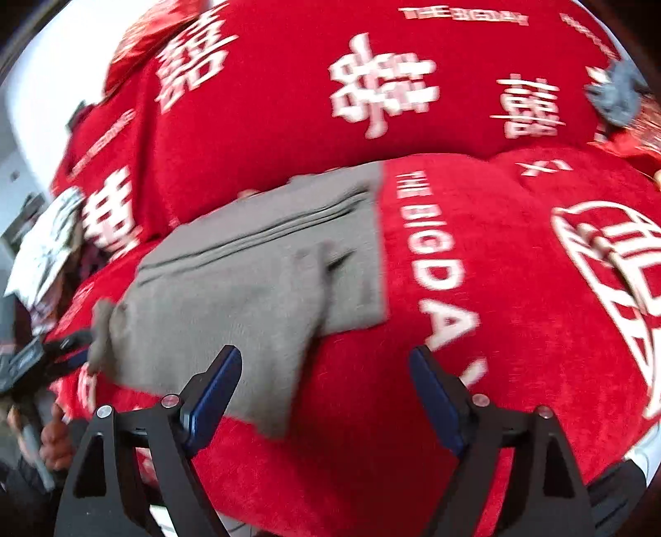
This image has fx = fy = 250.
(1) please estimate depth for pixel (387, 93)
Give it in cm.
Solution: 33.9
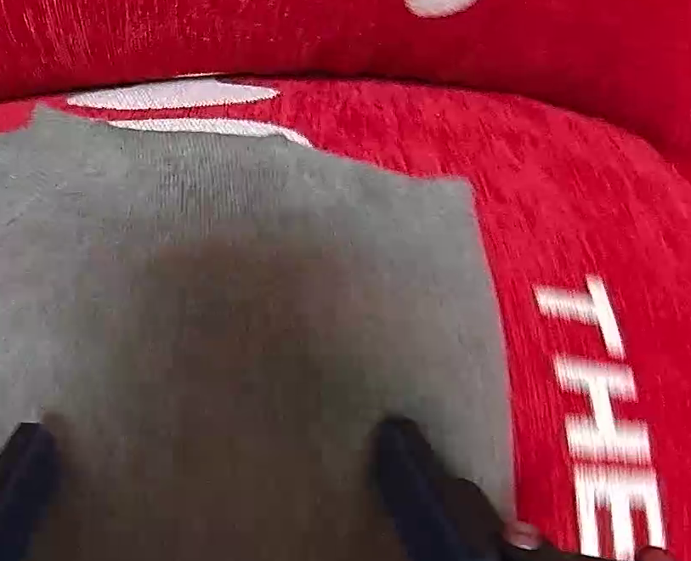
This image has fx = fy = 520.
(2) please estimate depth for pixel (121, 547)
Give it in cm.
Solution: 9.7
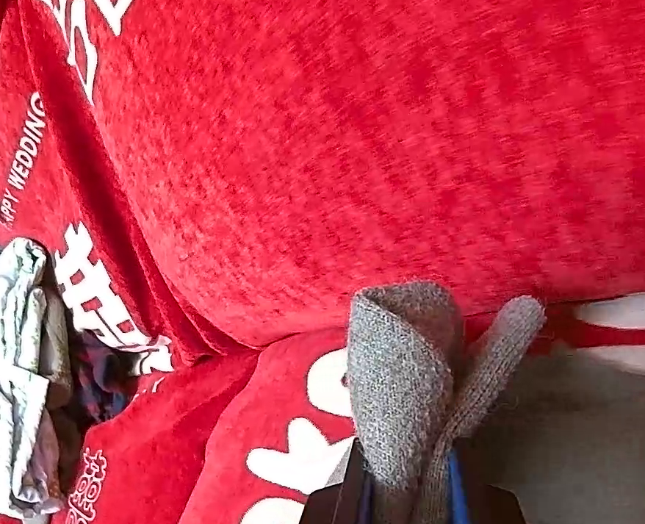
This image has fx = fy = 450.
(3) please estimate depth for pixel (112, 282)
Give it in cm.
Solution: 51.7
